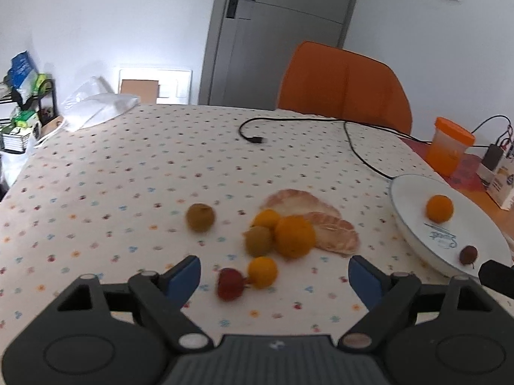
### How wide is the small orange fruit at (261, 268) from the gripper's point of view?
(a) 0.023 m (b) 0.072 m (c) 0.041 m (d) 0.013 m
a

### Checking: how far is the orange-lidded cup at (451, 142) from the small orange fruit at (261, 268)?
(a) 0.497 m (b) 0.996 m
a

